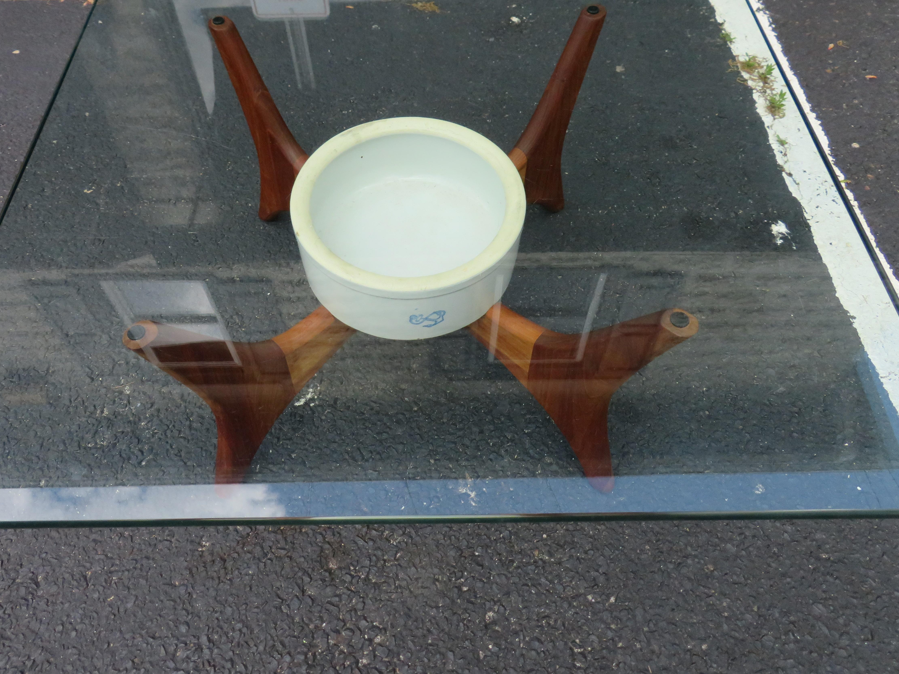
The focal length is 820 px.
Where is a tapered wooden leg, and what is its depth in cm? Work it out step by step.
Location: (242, 376)
Endpoints: (125, 345), (338, 349)
Span in the image = √((338 − 125)² + (349 − 345)²) = 213 px
Physical span ≈ 22.4 cm
Depth = focal length × physical span ÷ span in the image = 820 × 22.4 ÷ 213 = 86.2 cm
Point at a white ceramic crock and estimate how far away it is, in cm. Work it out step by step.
Location: (409, 226)
Endpoints: (294, 230), (524, 219)
Span in the image = √((524 − 294)² + (230 − 219)²) = 230 px
Physical span ≈ 24.8 cm
Depth = focal length × physical span ÷ span in the image = 820 × 24.8 ÷ 230 = 88.4 cm
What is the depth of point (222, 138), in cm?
119.0
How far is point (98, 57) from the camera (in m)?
1.196
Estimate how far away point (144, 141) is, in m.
1.136
